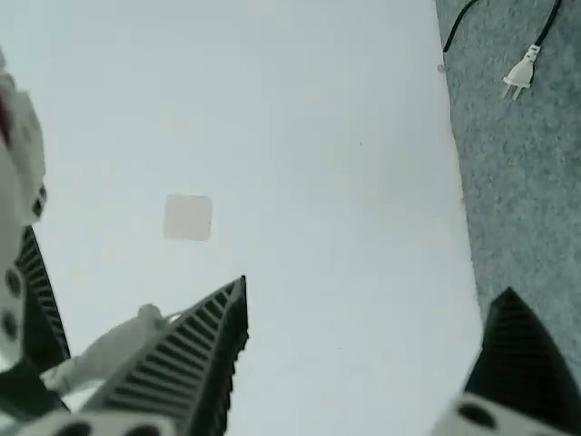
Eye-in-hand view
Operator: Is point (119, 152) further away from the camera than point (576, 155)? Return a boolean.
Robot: true
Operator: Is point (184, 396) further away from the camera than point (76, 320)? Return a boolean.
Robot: false
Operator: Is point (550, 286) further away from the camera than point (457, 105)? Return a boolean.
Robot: false
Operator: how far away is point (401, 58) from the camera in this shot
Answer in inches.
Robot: 22.5
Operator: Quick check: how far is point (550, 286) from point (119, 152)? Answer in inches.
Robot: 19.6
